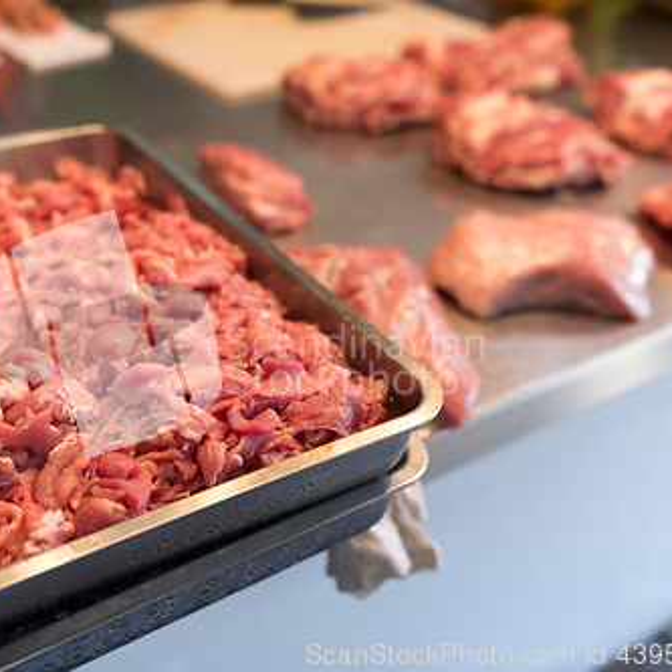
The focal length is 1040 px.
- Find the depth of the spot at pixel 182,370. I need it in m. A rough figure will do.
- 0.64m
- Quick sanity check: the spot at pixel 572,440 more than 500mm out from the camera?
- yes
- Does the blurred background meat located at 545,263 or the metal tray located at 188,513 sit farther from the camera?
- the blurred background meat
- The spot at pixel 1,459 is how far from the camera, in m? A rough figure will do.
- 0.59m
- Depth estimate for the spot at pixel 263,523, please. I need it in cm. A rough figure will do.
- 61cm
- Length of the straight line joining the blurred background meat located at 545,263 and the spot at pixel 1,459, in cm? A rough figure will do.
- 48cm
